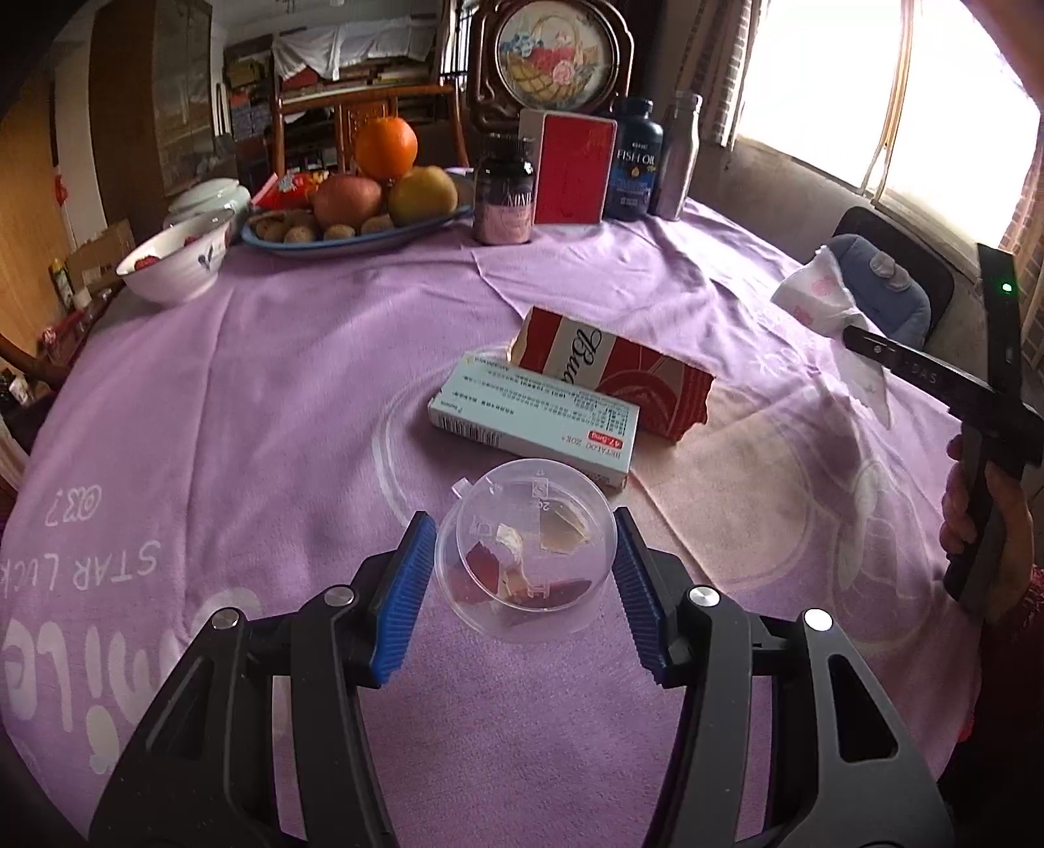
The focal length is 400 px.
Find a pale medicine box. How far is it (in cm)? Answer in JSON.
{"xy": [536, 424], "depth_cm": 19.6}
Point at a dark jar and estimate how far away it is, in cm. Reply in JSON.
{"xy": [504, 193], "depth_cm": 34.6}
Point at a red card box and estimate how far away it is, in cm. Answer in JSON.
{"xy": [575, 168], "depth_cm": 40.3}
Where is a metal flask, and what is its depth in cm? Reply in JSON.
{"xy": [682, 156], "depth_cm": 46.9}
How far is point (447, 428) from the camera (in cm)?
20.4
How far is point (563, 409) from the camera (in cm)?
20.4
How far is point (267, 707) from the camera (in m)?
0.052
